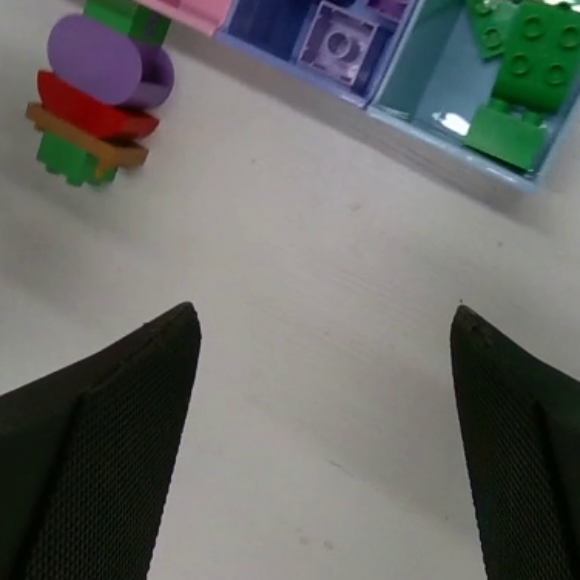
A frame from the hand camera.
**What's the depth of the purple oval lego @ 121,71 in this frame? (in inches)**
Close to 12.7 in.

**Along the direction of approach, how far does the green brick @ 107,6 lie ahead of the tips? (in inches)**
8.7 in or so.

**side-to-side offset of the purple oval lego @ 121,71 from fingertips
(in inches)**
4.6 in left, roughly.

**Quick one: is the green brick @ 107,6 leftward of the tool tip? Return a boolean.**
True

